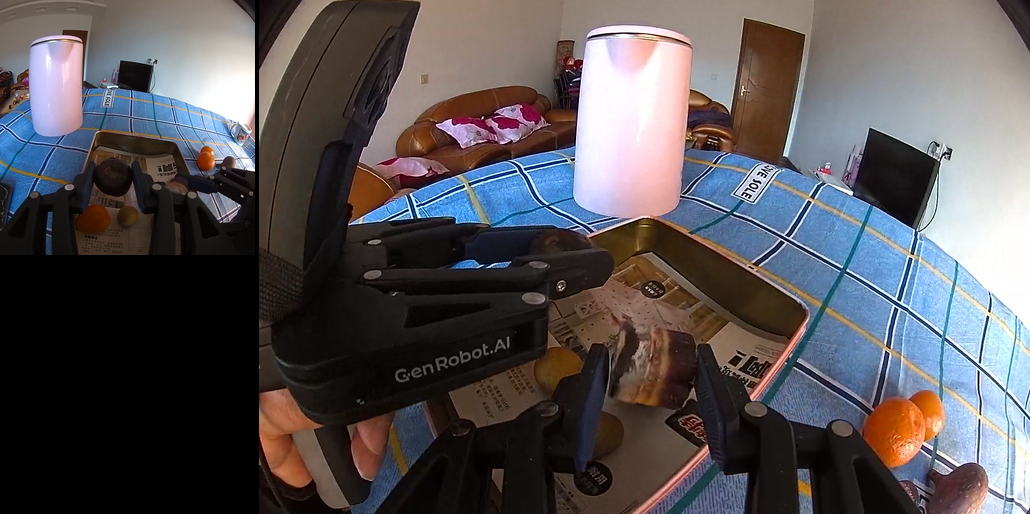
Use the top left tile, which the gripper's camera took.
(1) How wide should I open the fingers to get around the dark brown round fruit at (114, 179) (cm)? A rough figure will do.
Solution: About 4 centimetres, judging by the image.
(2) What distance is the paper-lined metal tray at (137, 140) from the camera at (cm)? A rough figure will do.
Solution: Approximately 21 centimetres.
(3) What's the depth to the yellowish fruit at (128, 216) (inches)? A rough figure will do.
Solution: Close to 4 inches.
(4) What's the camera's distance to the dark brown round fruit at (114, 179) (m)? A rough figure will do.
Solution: 0.10 metres.
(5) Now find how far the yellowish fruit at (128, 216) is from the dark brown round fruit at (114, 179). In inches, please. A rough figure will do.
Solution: About 2 inches, straight-line.
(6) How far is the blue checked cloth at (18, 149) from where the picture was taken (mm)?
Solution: The blue checked cloth at (18, 149) sits about 191 millimetres away.
